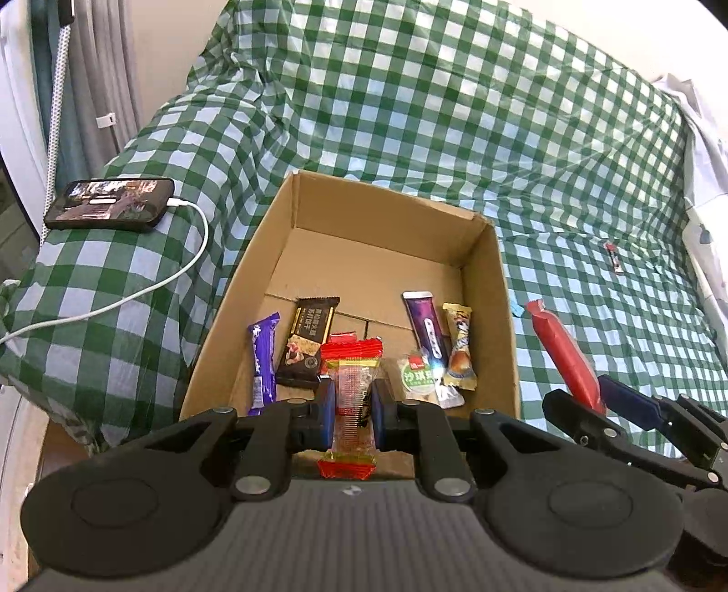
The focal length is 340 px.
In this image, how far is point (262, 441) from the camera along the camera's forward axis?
0.075m

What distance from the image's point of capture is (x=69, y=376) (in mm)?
197

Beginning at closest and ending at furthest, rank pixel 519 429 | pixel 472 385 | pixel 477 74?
pixel 519 429, pixel 472 385, pixel 477 74

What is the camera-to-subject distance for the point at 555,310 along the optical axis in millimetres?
521

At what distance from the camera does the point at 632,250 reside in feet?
2.219

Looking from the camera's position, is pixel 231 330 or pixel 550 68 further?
pixel 550 68

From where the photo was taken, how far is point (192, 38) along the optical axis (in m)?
0.614

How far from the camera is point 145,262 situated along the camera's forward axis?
11.34 inches

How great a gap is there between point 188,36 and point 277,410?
3.275ft

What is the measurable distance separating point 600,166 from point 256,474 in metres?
0.928

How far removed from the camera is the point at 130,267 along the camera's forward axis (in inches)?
10.81

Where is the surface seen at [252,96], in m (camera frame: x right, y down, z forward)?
(-0.190, -0.390, 0.527)

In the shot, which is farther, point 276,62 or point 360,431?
point 276,62

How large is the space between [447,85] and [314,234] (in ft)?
1.389

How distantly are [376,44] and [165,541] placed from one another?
2.399 feet

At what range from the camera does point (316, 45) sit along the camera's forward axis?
0.517 metres

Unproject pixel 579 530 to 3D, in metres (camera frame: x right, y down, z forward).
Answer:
(0.039, 0.039, 0.039)

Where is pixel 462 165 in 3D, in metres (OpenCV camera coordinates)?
(0.233, -0.298, 0.656)

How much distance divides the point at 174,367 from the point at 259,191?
36.0 cm

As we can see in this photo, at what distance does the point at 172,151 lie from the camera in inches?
14.63

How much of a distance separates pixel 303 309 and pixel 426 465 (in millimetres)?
343

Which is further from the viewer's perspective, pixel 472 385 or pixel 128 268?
pixel 472 385

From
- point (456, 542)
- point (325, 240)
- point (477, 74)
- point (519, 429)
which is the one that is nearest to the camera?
point (456, 542)
